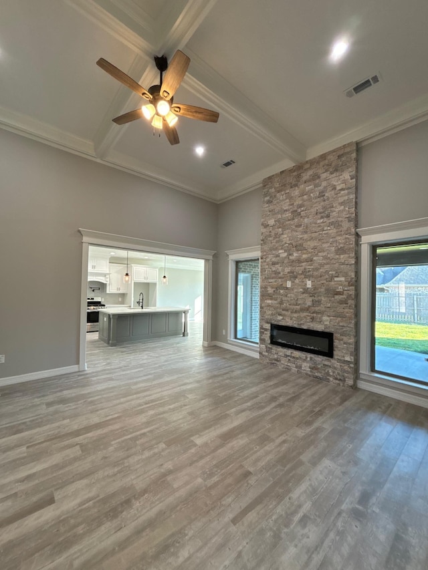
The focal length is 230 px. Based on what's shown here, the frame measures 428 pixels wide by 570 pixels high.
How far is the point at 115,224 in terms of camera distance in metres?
4.58

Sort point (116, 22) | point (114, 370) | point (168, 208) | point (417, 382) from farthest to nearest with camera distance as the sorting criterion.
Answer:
point (168, 208), point (114, 370), point (417, 382), point (116, 22)

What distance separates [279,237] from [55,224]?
4.14 metres

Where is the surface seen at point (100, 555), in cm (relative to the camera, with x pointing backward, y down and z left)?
(-129, 152, 64)

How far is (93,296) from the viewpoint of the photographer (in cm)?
987

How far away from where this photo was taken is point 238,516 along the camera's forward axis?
1.53m

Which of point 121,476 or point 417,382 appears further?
point 417,382

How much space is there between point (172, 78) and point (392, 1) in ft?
6.98

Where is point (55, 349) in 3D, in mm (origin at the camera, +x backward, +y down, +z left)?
(-3939, 1108, 2713)

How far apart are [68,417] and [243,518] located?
223 cm

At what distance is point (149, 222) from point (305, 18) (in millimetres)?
3854

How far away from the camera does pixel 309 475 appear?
6.21ft

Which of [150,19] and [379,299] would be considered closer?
[150,19]

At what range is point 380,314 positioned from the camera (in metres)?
3.70

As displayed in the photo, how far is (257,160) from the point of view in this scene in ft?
15.4

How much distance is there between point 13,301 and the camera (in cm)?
359

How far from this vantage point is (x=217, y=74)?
288cm

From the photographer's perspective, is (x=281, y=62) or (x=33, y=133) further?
(x=33, y=133)

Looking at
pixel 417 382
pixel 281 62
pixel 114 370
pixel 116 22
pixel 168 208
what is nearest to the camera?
pixel 116 22

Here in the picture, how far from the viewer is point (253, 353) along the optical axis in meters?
5.31

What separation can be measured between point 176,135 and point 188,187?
9.14 ft

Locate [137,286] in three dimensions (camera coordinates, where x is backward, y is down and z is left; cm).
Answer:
(-1083, 6, 360)

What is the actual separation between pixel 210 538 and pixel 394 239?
4047 mm
